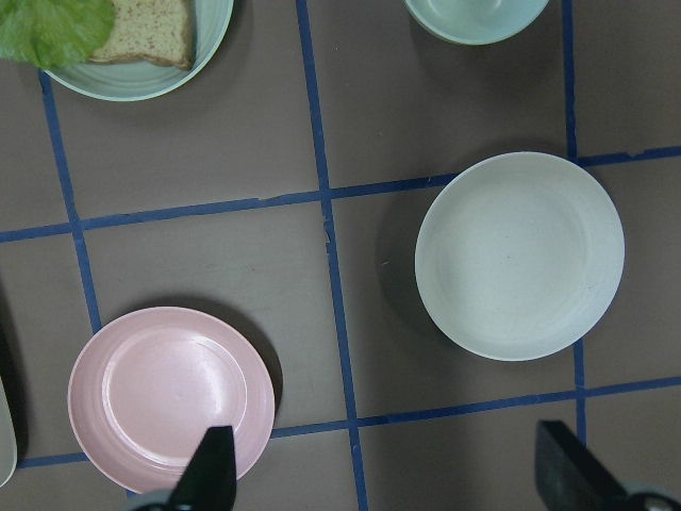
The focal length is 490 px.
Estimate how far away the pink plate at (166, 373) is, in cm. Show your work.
Real size ≈ 19.9 cm
Edges: (69, 412), (271, 381)
Apparent size = √((271 − 69)² + (412 − 381)²) = 204 px
Depth = focal length × real size ÷ apparent size = 490 × 19.9 ÷ 204 = 47.8 cm
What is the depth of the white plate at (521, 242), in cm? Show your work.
Real size ≈ 20.1 cm
Edges: (415, 256), (624, 256)
Apparent size = 624 − 415 = 209 px
Depth = focal length × real size ÷ apparent size = 490 × 20.1 ÷ 209 = 47.1 cm
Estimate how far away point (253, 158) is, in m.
0.473
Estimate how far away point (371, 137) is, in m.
0.473
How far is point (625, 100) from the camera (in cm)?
47.4
